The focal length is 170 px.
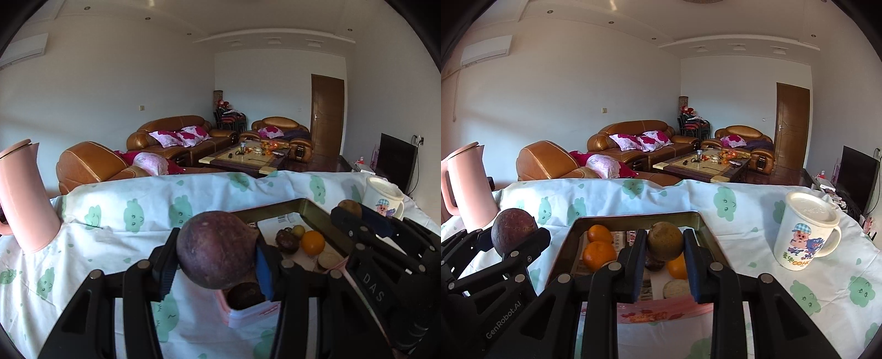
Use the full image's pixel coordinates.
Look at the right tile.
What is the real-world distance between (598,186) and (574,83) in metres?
2.622

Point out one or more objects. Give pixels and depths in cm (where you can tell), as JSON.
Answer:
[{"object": "thin white tablecloth", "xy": [744, 218], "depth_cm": 28.0}, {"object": "lidded cartoon mug", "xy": [805, 234], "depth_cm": 15.5}, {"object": "smooth pink kettle", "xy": [469, 188]}, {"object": "pale cut disc", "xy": [677, 289], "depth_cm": 15.2}, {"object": "dull olive-brown fruit", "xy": [666, 240], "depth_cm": 10.5}]

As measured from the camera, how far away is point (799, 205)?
0.187 metres

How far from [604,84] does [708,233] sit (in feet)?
10.052

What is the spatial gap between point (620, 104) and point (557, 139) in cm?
136.3

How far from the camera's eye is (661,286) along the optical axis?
0.185 m

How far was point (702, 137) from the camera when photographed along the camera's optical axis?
3945 mm

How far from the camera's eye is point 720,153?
205.0 cm

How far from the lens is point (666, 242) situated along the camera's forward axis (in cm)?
10.5

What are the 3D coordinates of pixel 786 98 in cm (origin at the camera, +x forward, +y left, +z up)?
(280.9, -296.0, 220.3)

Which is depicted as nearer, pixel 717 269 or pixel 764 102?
pixel 717 269

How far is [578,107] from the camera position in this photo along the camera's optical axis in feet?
7.106

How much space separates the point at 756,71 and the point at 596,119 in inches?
152.25

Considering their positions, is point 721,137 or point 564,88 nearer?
point 564,88

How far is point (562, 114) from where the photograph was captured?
6.525 feet

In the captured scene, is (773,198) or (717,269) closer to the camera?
(717,269)

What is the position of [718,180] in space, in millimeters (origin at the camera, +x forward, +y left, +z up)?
(1382, -466, 83)

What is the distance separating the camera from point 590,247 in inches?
7.76
